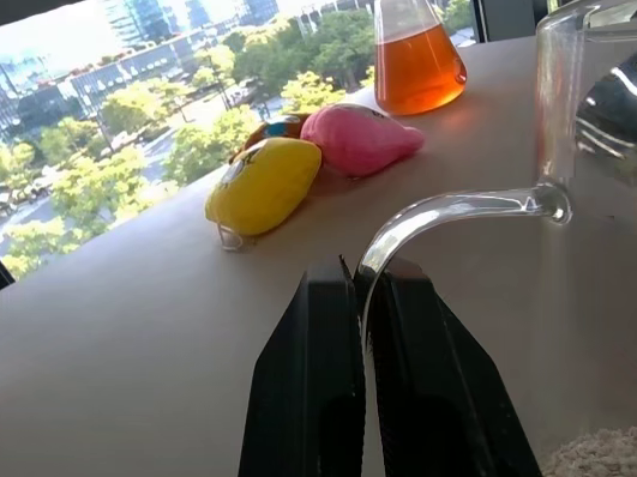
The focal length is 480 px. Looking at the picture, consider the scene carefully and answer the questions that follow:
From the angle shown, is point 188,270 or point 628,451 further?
point 188,270

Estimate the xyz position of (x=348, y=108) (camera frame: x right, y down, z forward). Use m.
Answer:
(0.024, -0.105, 0.383)

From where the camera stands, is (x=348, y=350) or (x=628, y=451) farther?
(x=628, y=451)

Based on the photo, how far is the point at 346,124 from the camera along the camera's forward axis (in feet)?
1.24

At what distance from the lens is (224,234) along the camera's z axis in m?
0.40

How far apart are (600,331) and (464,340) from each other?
0.328 ft

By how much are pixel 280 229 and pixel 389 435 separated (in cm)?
31.6

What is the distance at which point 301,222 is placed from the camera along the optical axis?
382 mm

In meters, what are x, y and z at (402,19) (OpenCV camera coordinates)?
(0.082, -0.213, 0.460)

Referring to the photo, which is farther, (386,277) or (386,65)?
(386,65)

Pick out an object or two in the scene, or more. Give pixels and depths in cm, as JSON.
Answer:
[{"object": "orange-liquid flask", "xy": [415, 55], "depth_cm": 46.4}]

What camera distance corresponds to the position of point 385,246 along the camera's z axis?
94 millimetres

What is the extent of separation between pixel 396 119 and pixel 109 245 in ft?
1.08

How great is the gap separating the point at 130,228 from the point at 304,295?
0.47 meters

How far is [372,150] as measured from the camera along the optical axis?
14.75 inches

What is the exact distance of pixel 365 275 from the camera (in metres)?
0.09

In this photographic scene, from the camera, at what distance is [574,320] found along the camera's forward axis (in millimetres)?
155

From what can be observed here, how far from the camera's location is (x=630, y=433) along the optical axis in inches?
4.77
